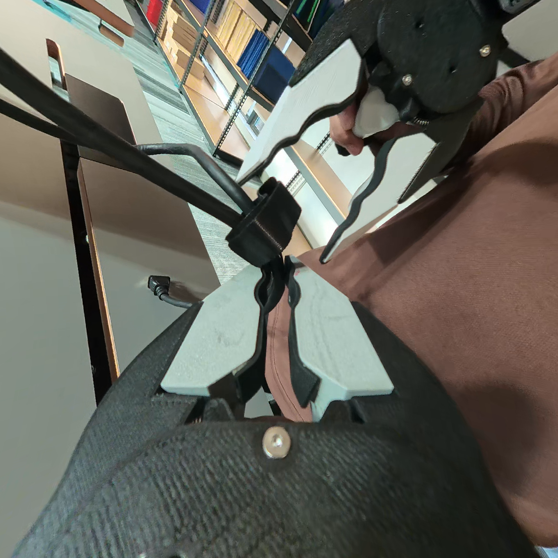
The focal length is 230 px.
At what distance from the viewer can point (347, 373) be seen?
6.8 cm

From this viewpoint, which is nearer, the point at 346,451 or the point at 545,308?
the point at 346,451

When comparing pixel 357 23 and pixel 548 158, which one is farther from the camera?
pixel 548 158

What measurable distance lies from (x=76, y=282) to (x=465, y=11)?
0.374m

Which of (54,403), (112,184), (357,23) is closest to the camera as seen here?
(357,23)

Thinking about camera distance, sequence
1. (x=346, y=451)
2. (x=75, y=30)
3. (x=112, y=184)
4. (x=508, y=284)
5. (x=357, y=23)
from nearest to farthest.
(x=346, y=451), (x=357, y=23), (x=508, y=284), (x=112, y=184), (x=75, y=30)

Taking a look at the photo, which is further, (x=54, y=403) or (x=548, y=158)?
(x=54, y=403)

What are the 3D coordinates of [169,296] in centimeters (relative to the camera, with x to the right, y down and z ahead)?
(-13.7, 2.2, 29.3)

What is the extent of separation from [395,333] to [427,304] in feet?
0.111

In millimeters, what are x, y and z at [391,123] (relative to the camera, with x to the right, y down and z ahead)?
(79, -108, 164)

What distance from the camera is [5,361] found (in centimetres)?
18.9

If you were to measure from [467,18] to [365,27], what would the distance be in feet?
0.175

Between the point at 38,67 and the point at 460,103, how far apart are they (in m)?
0.651

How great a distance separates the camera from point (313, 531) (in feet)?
0.128

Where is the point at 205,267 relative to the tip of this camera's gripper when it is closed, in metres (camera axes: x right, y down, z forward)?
(-0.121, -0.004, 0.233)

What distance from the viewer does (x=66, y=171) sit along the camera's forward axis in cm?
34.0

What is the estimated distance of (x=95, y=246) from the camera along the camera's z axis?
0.956 ft

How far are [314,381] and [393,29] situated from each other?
0.605ft

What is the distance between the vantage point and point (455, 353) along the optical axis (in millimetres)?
168

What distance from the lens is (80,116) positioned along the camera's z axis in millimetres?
68

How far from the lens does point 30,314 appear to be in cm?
21.5

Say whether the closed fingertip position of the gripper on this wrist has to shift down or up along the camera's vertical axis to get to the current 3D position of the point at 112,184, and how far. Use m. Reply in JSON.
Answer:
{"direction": "up", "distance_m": 0.131}

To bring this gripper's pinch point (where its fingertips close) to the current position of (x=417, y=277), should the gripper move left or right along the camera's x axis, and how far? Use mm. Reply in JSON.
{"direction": "right", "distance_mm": 117}

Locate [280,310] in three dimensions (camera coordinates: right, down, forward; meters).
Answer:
(0.002, 0.042, 0.313)

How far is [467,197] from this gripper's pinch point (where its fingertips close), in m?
0.172

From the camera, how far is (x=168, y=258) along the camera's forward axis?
1.142 feet

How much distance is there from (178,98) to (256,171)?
128.89 inches
